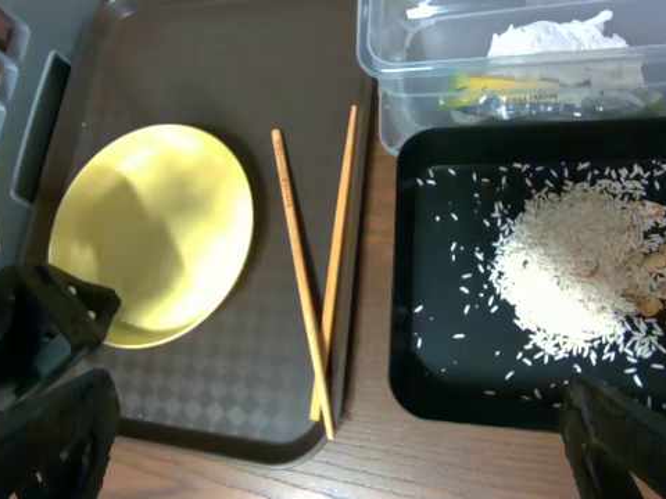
Q: Need to align with the dark brown plastic serving tray at (236, 68): what's my horizontal and vertical correction in centimeters? Round it.
A: left: 9 / up: 5
Q: Give the lateral move that would center the gripper on the shallow black rectangular tray at (446, 369). Measure in centimeters. Round it.
A: right: 7
Q: How far is the dark brown plastic serving tray at (236, 68) beyond where the jaws currently end, along the gripper axis in centimeters? Round it.
A: 36
Q: How much does the wrist need to advance for the fingertips to be even with the thin wooden chopstick at (311, 320) in centimeters? Round it.
A: 20
Q: to reach the thin wooden chopstick at (311, 320) do the jaws go right?
A: no
Q: What's the approach-axis offset to the shallow black rectangular tray at (446, 369) from the fingertips in centimeters? Round it.
A: 17
